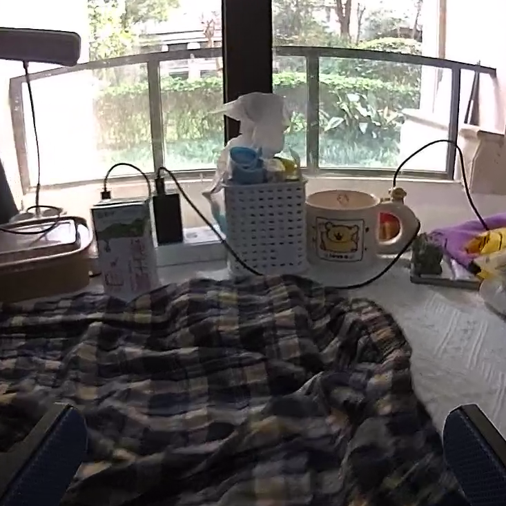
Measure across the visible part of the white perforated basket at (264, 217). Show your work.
Physical size ≈ 9.2 cm
Edges: (226, 230), (305, 226)
Size in the image = √((305 - 226)² + (230 - 226)²) = 79 px
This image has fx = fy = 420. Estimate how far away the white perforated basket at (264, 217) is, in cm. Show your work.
Distance = focal length · physical size / size in the image = 420 · 9.2 / 79 = 48.9 cm
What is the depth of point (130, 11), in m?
1.575
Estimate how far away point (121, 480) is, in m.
0.212
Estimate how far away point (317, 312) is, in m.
0.383
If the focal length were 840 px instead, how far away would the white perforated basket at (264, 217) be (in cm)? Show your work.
Distance = focal length · physical size / size in the image = 840 · 9.2 / 79 = 97.8 cm
